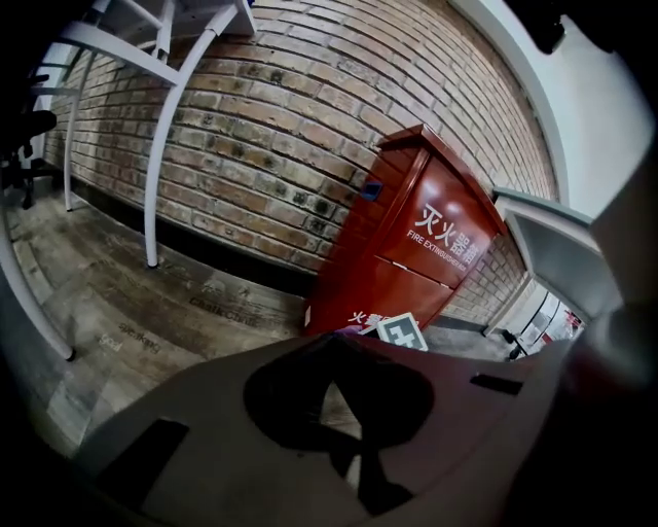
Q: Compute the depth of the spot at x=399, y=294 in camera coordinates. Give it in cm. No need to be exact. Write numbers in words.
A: thirty-two centimetres
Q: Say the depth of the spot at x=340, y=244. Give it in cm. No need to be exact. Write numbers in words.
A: thirty-eight centimetres
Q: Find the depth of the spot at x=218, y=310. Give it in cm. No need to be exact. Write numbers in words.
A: thirty-five centimetres
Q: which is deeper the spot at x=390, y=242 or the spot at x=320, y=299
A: the spot at x=320, y=299
